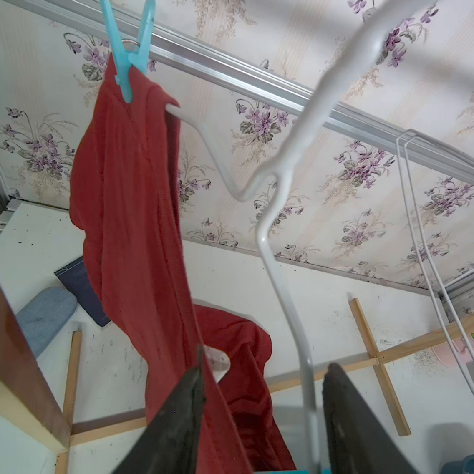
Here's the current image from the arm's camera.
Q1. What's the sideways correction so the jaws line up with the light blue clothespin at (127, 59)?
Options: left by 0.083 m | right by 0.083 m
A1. left by 0.083 m

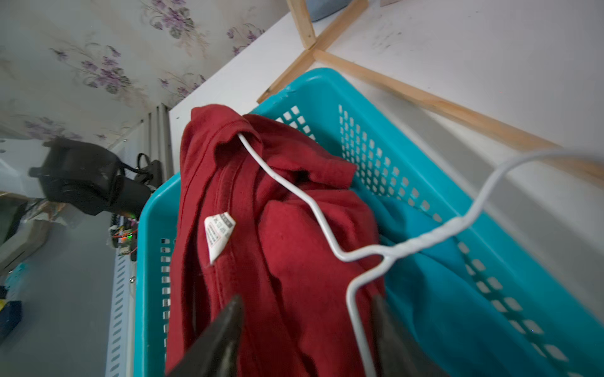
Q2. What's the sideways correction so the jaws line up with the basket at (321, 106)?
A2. Right by 0.017 m

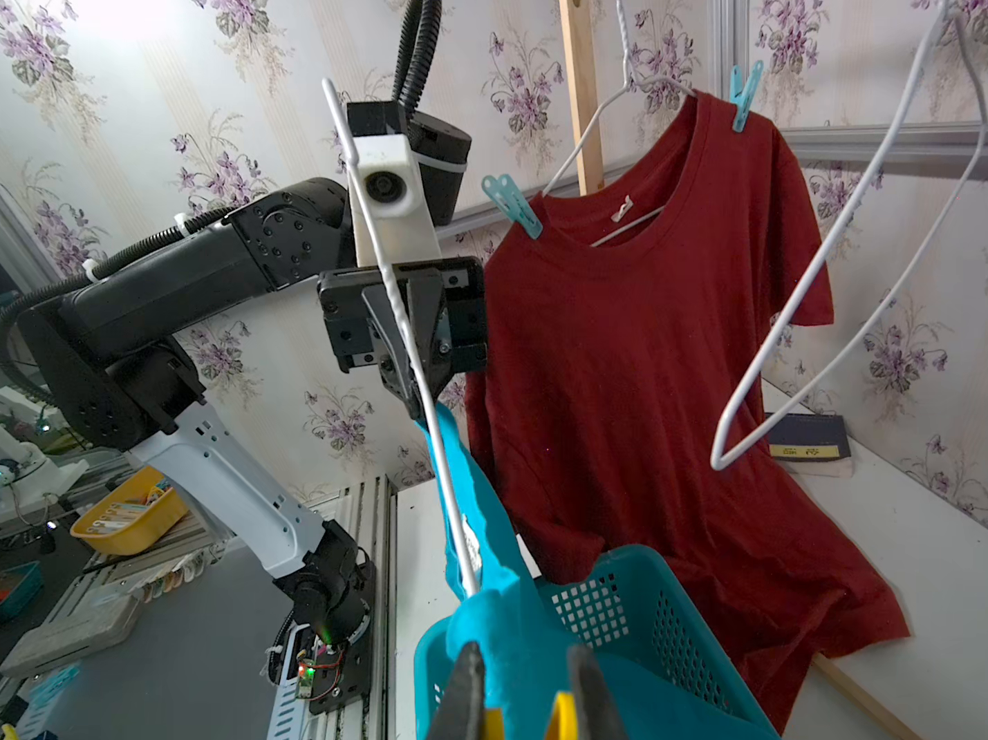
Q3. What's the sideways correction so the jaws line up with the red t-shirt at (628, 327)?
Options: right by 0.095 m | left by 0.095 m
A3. right by 0.095 m

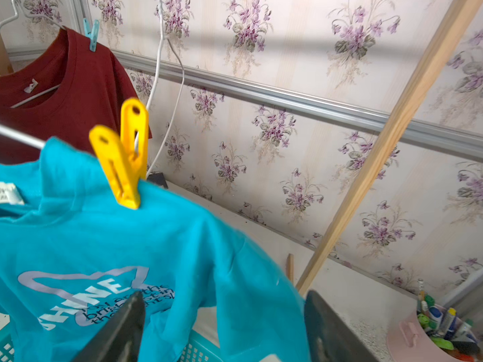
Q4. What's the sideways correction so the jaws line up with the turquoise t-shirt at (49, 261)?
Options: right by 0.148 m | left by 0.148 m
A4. left by 0.148 m

